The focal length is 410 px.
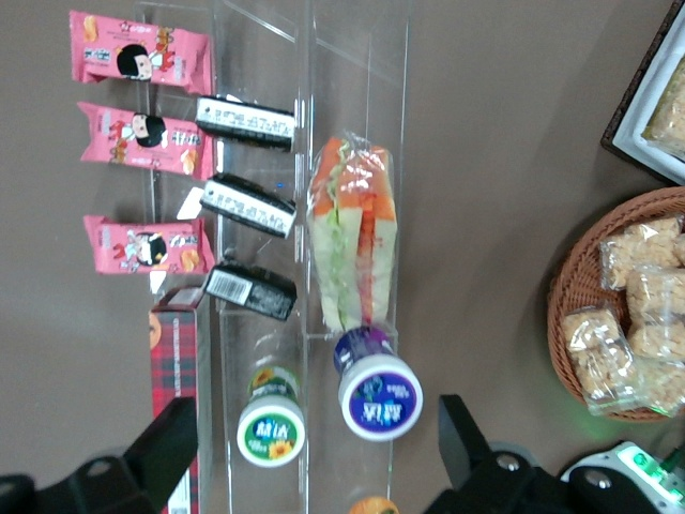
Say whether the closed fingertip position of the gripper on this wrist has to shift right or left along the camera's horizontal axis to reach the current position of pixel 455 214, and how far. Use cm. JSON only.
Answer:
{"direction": "right", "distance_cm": 13.9}

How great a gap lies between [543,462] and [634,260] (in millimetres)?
305

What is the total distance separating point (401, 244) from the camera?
0.49m

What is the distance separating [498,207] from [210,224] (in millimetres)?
336

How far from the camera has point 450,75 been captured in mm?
462

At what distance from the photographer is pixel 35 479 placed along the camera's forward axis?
0.49m

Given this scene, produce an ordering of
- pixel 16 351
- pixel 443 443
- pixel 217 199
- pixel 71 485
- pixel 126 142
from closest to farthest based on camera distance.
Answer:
pixel 71 485
pixel 443 443
pixel 217 199
pixel 126 142
pixel 16 351

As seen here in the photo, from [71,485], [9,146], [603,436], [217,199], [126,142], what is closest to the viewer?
[71,485]

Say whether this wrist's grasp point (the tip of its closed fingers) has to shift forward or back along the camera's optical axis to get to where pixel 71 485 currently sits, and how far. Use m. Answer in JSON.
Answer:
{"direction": "back", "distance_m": 0.063}

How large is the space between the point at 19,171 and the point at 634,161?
69.4 centimetres

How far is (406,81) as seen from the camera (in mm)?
457

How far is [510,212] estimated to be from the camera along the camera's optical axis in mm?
501

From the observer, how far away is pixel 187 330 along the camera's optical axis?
36.7 centimetres

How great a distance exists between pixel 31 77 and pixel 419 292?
474 mm

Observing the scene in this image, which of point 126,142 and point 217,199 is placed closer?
point 217,199

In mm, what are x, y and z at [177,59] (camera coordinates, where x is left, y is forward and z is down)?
(152, 366, -177)

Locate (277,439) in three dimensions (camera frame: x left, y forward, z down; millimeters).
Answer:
(56, 332, 147)

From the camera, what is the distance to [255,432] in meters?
0.33

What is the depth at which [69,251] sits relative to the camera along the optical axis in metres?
0.45

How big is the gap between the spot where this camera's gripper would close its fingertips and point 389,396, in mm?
127

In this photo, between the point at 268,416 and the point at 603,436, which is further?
the point at 603,436

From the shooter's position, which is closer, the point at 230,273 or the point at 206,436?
the point at 230,273

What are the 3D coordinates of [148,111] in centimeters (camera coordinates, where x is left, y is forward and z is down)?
(20.9, 43.0, -15.3)

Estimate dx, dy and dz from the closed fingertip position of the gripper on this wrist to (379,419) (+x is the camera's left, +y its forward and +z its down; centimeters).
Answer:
(-3.1, 11.7, 5.4)

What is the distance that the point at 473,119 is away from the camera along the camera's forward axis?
474 millimetres

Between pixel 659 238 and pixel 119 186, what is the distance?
0.62 meters

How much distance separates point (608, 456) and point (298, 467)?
42.6 cm
